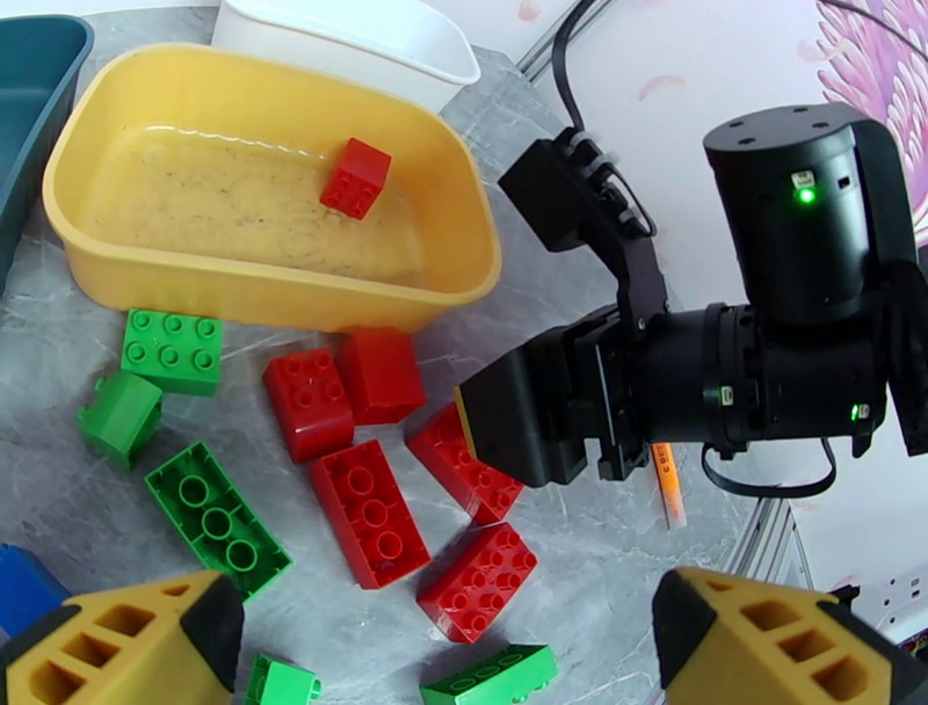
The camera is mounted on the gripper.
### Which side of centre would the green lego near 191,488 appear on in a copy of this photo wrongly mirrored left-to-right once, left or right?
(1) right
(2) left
(1) right

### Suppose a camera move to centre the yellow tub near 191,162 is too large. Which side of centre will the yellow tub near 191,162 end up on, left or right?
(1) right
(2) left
(1) right

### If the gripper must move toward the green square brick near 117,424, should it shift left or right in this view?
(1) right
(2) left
(2) left

